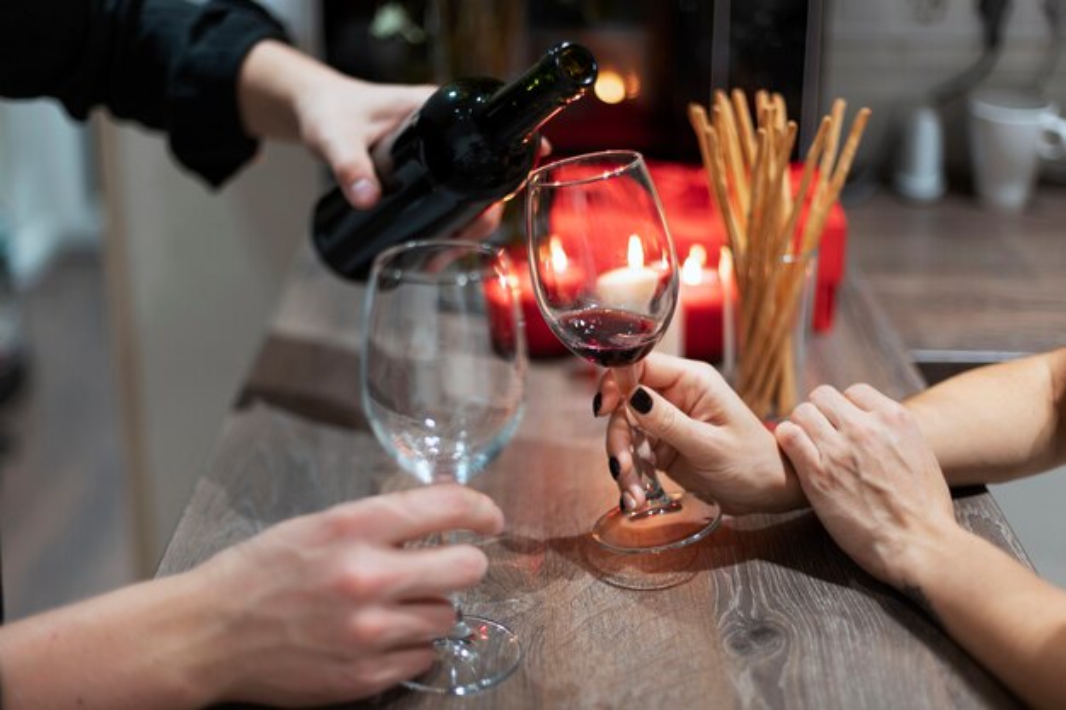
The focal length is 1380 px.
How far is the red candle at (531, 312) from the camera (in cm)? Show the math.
Endpoints: (501, 246), (552, 361)
True span ≈ 12.8 cm
Apparent span = √((552 − 501)² + (361 − 246)²) = 126 px
Distance from the camera = focal length × true span ÷ apparent span = 1380 × 12.8 ÷ 126 = 140.2 cm
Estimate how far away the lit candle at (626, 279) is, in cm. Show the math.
Endpoints: (637, 234), (613, 308)
True span ≈ 5.3 cm
Apparent span = √((637 − 613)² + (308 − 234)²) = 78 px
Distance from the camera = focal length × true span ÷ apparent span = 1380 × 5.3 ÷ 78 = 93.8 cm
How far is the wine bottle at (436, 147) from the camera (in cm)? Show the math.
Endpoints: (332, 272), (581, 45)
True span ≈ 26.7 cm
Apparent span = √((581 − 332)² + (272 − 45)²) = 337 px
Distance from the camera = focal length × true span ÷ apparent span = 1380 × 26.7 ÷ 337 = 109.3 cm
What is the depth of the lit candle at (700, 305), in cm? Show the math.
Endpoints: (701, 244), (701, 360)
True span ≈ 11.5 cm
Apparent span = 360 − 244 = 116 px
Distance from the camera = focal length × true span ÷ apparent span = 1380 × 11.5 ÷ 116 = 136.8 cm
